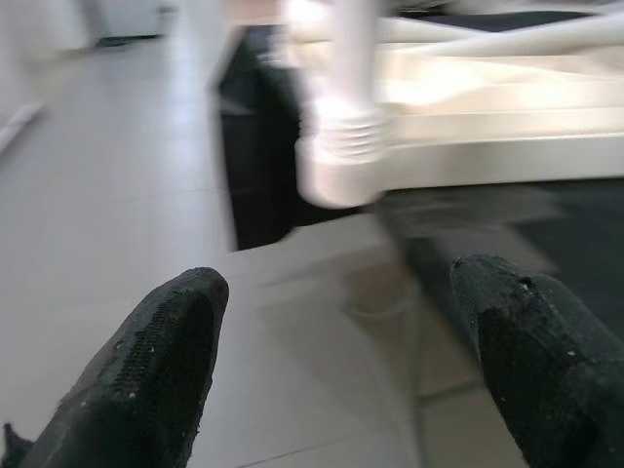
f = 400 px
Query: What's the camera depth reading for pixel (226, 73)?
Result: 31.1 inches
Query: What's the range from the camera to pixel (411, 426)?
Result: 33.0 inches
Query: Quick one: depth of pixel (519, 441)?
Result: 2.8 inches
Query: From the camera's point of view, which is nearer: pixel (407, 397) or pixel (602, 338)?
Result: pixel (602, 338)
